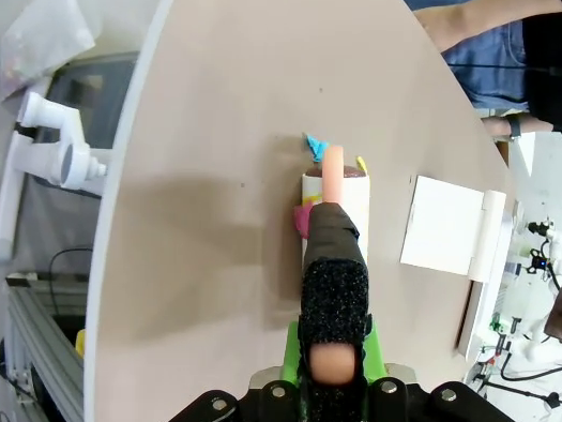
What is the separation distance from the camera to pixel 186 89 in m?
0.19

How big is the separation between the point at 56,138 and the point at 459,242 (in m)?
0.88

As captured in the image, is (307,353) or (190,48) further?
(190,48)

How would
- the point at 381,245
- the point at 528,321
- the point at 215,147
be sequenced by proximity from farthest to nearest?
the point at 528,321
the point at 381,245
the point at 215,147

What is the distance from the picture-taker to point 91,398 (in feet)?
0.56

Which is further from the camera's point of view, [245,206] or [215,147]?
[245,206]

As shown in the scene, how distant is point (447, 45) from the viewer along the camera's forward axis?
22.15 inches

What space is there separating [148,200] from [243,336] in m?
0.12

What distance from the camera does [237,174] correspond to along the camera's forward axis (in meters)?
0.22

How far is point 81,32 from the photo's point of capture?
61.9cm

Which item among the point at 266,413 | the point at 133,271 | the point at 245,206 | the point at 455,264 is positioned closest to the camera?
the point at 266,413

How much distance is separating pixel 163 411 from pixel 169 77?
7.39 inches

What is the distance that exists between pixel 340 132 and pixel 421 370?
18.57 inches

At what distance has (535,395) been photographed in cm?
204.5

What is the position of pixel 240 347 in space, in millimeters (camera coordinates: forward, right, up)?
(249, -28, -91)

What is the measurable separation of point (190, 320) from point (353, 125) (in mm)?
197

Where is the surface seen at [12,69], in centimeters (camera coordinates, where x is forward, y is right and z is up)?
(69.8, -61.7, 32.4)

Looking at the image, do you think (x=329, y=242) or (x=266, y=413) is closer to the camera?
(x=266, y=413)

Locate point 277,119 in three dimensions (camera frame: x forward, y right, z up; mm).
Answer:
(242, -2, 58)

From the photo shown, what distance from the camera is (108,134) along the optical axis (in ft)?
2.14

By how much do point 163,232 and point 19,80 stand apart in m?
0.83

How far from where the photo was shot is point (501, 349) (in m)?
1.83

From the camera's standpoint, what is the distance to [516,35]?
52.6 centimetres
